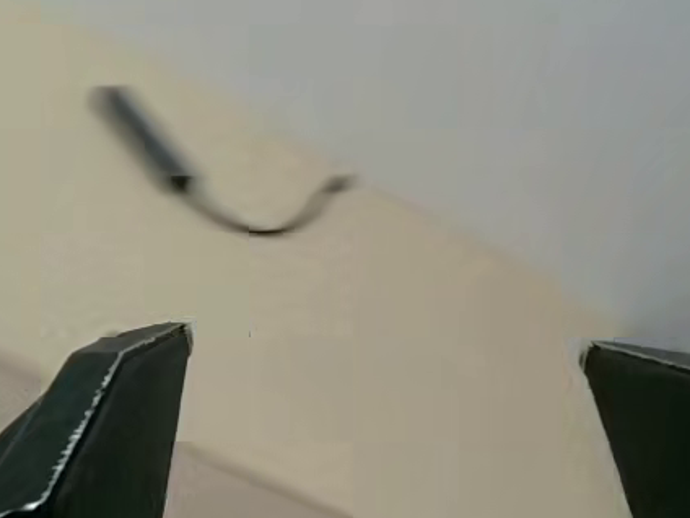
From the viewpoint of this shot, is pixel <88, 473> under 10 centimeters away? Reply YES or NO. YES.
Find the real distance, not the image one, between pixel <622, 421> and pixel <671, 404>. 1.4 centimeters.
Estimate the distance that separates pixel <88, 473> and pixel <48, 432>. 0.6 centimeters.
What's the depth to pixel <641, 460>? 8.5 centimeters.
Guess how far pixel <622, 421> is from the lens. 9.1 centimeters.
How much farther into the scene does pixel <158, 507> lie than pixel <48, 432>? 2.1 centimeters.
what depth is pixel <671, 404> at 7.9 centimeters.
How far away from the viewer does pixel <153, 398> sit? 8.3 centimeters.
